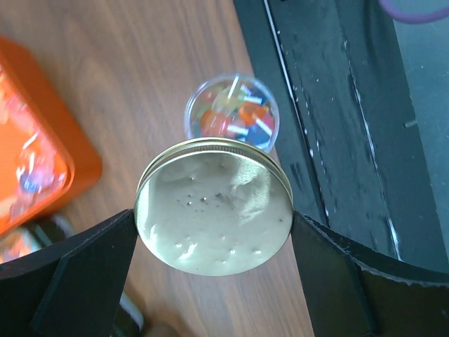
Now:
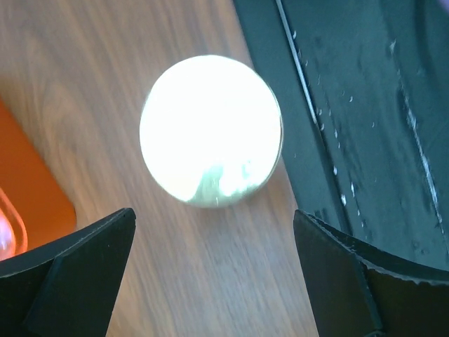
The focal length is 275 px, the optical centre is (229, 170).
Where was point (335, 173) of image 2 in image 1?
[305, 133]
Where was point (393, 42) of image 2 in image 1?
[346, 41]
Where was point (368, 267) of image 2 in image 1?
on the gripper
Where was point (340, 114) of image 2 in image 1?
[309, 90]
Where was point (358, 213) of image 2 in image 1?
[322, 163]
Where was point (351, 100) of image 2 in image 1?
[317, 80]
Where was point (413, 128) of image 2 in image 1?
[359, 101]
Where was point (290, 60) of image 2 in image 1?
[274, 49]
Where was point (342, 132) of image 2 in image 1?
[311, 103]
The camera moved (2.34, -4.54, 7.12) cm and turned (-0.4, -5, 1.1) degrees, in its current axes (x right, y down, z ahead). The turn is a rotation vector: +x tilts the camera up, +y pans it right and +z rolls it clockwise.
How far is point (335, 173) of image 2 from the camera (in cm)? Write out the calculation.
In image 1: (305, 133)
Lens distortion: small
With the camera's turn undone = (305, 133) rotated by (0.4, 5, -1.1) degrees = (331, 128)
Shift in y = 128 - 173 = -45 px
Pixels from centre = 128 - 170 = -42 px
Depth = (focal length × move down - pixels from centre × move ahead) / shift = (275 × (-4.54) - (-42) × 7.12) / (-45) = (-1248.5 - (-299.04)) / (-45) = -949.46 / (-45) = 21.1 cm
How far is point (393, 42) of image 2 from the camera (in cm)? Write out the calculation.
In image 1: (346, 41)
Lens distortion: small
With the camera's turn undone = (346, 41) rotated by (0.4, 5, -1.1) degrees = (373, 31)
Shift in x = 373 - 393 = -20 px
Pixels from centre = 373 - 229 = 144 px
Depth = (focal length × move right - pixels from centre × move ahead) / shift = (275 × 2.34 - 144 × 7.12) / (-20) = (643.5 - 1025.28) / (-20) = -381.78 / (-20) = 19.1 cm
